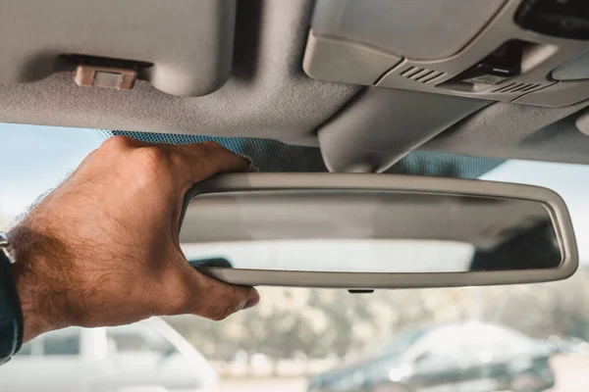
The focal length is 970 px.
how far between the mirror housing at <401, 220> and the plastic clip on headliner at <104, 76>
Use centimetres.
22.1
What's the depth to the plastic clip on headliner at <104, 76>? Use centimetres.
52.3
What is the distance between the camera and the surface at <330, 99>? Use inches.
23.7
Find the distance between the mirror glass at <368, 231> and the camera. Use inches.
24.7
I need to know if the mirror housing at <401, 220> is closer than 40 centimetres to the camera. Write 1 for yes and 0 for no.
0
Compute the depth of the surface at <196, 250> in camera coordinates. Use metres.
0.571
